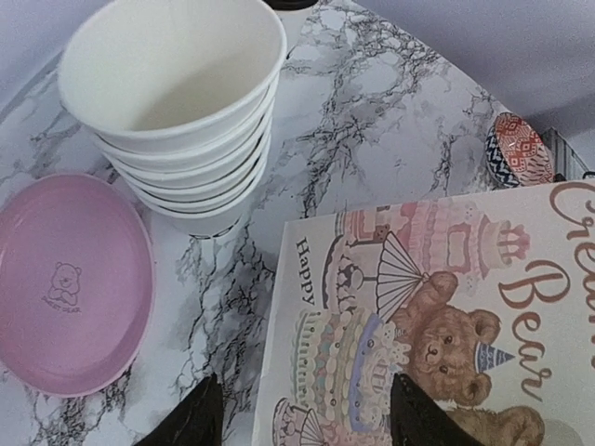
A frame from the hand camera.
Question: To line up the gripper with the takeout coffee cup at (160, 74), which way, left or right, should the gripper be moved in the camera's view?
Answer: Left

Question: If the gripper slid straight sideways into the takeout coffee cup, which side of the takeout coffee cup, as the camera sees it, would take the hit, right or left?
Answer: Right

